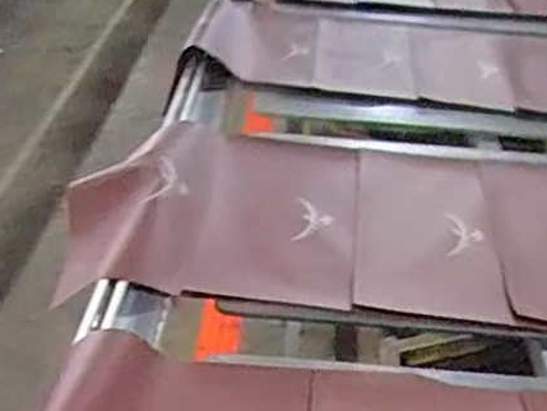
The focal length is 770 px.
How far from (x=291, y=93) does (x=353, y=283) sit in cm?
52.7

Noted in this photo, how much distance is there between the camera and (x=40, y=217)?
2.13 m

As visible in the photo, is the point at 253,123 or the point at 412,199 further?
the point at 253,123

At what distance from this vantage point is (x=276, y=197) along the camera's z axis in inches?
40.20

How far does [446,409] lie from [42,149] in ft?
7.54

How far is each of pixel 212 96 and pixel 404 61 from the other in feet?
1.27

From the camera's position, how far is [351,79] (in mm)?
1395

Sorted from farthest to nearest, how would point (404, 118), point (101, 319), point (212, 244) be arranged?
point (404, 118) > point (212, 244) > point (101, 319)

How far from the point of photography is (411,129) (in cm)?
121.9

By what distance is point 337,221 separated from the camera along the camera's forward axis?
3.338 feet

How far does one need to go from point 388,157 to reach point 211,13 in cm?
52.2

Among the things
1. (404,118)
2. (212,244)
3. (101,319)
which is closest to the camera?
(101,319)

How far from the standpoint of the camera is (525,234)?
0.99 m

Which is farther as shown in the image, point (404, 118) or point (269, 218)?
point (404, 118)

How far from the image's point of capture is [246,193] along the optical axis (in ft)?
3.31

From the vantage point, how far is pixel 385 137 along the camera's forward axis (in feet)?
3.89

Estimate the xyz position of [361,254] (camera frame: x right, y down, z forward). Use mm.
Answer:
(109, 61, 959)

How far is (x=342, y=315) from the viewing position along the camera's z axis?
0.87m

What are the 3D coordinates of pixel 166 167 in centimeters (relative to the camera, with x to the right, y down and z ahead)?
(-13.6, -4.8, 99.0)

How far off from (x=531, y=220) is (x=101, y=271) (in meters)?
0.56

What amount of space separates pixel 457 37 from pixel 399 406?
88.1 cm

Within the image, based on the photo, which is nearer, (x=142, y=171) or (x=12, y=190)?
(x=142, y=171)

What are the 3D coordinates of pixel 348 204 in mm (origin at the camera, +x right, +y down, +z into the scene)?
(101, -1, 1041)
